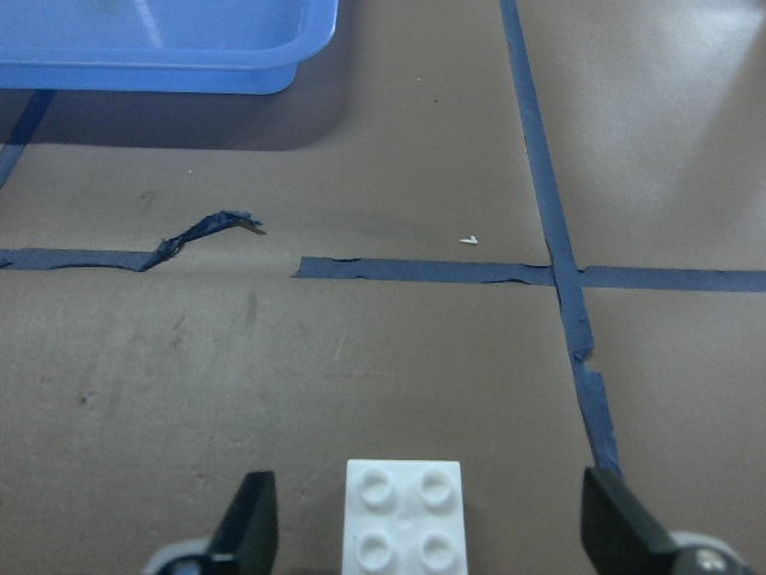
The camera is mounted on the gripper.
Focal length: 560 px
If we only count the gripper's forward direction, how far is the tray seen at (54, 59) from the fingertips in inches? 3.6 inches
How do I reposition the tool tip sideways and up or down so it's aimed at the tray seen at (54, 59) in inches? 6.0 inches left, 5.7 inches up
